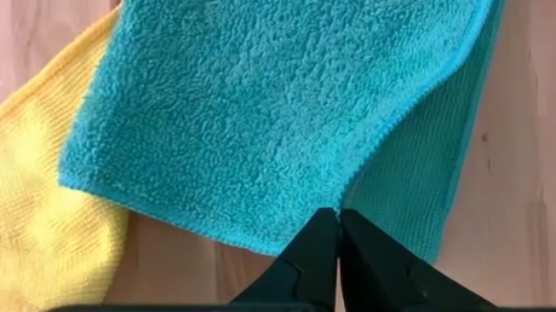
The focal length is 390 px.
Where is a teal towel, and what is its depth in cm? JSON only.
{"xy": [279, 107], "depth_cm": 15.1}
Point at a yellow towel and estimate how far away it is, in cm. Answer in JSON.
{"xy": [21, 237], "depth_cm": 16.4}
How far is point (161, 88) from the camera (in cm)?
14.8
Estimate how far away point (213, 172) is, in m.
0.151
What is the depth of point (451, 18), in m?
0.151
